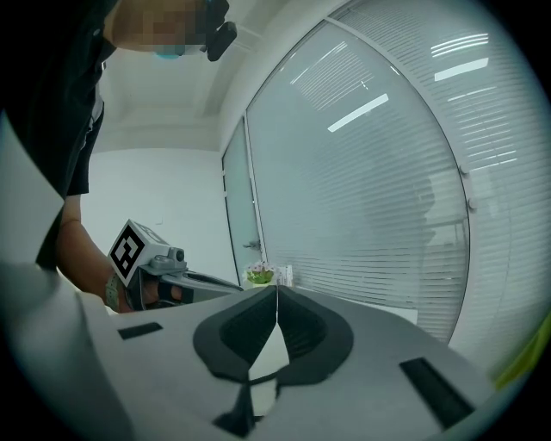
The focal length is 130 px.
Operator: Quick one: depth of the point at (195, 177)? No need to be exact.
Robot: Roughly 1.7 m from the viewpoint.
Operator: Which is at less depth: the point at (195, 244) or the point at (346, 247)?
Robot: Looks like the point at (346, 247).
Operator: Does the gap between the lens and the point at (346, 255) exceed 0.2 m?
Robot: yes
Operator: what is distance of the point at (363, 221) to the camera
No need to be exact.
Robot: Maybe 0.4 m.
